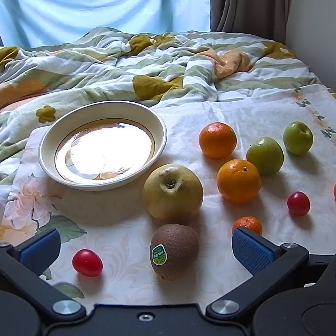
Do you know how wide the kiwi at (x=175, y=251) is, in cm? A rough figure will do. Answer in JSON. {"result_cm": 5}
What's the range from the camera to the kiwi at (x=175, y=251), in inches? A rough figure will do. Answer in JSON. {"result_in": 10}
